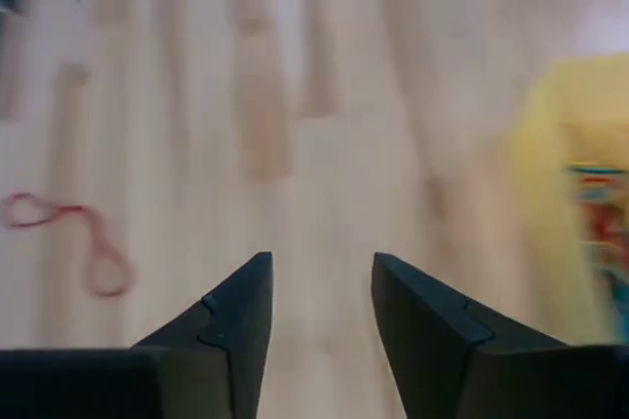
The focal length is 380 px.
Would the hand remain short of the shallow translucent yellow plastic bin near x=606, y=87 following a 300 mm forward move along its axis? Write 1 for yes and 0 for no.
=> 0
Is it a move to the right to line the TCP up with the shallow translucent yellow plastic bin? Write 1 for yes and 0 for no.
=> 1
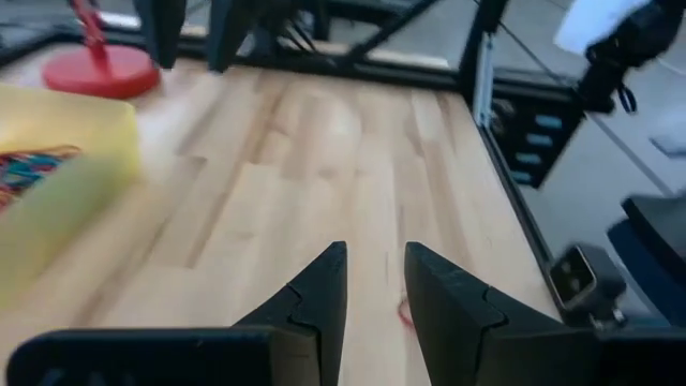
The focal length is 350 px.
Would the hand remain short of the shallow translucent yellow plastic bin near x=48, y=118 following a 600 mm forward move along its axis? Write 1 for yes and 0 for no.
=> 0
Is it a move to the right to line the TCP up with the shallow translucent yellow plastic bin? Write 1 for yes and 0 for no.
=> 0
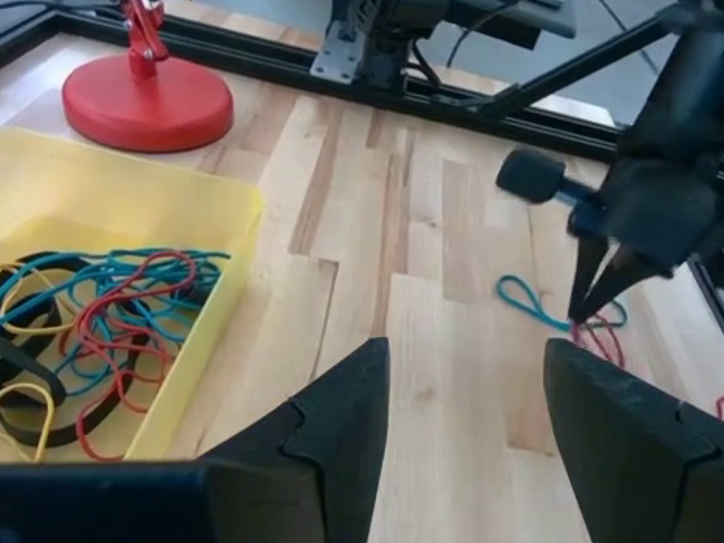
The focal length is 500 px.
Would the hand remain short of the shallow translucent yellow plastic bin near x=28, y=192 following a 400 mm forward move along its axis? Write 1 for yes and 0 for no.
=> 0
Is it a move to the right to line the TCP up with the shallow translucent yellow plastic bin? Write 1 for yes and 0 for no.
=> 0
